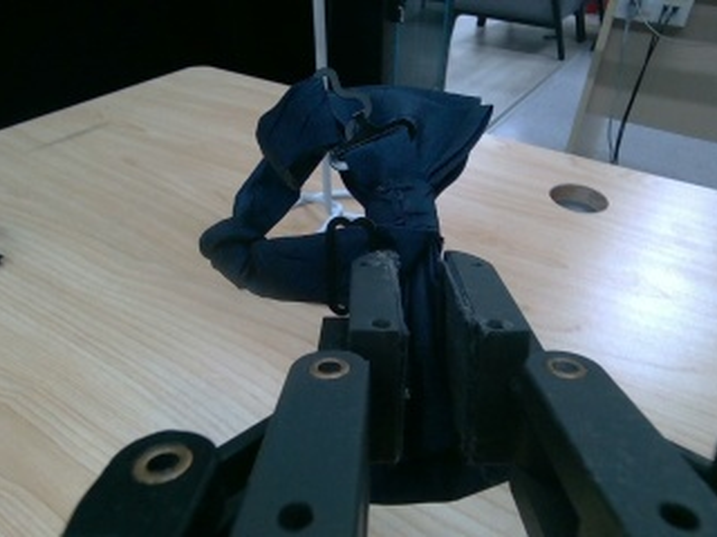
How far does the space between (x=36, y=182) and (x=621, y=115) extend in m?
1.398

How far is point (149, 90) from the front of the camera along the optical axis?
2.011 feet

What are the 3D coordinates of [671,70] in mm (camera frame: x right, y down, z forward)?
(802, -509, 1203)

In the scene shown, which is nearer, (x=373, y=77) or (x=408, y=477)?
(x=408, y=477)

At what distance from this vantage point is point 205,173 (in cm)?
44.6

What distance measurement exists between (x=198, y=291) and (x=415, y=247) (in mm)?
246

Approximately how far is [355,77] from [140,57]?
620 mm

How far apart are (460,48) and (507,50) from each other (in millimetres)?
289

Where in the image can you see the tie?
(377,146)

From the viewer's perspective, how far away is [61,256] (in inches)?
13.83

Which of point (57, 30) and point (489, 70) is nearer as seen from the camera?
point (57, 30)

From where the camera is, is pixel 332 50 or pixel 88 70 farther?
pixel 332 50

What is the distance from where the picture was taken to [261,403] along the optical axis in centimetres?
25.5

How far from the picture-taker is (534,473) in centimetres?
7.0

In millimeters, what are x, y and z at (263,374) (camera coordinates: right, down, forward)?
(-52, 58, 269)

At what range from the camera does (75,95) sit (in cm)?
103.6

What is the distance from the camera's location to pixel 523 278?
32.8 centimetres

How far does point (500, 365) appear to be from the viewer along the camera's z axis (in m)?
0.074
